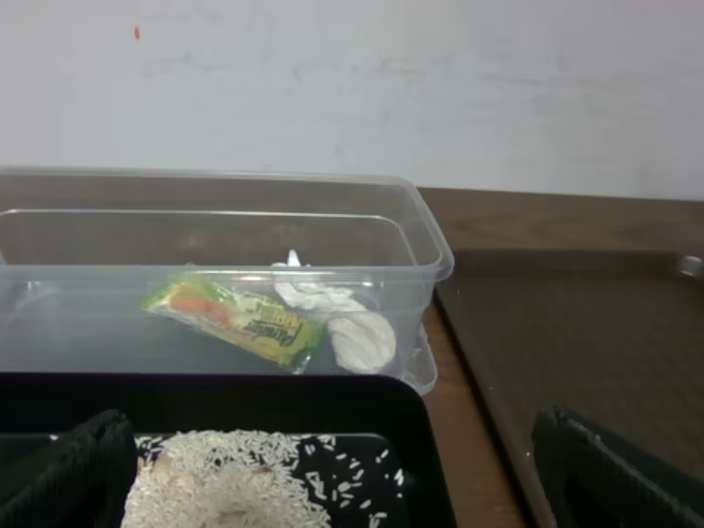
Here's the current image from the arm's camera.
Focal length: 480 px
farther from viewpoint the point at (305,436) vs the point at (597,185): The point at (597,185).
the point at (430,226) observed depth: 301mm.
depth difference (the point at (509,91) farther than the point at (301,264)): 164mm.
